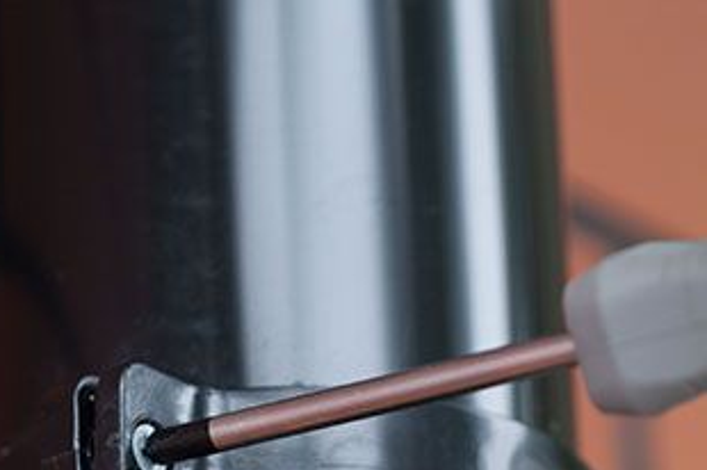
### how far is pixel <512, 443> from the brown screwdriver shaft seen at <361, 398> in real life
47 mm

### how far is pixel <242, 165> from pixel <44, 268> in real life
34 mm

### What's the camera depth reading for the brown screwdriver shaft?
587 mm

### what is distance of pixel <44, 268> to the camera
645 mm

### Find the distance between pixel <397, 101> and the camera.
637 mm

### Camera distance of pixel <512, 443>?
628 mm

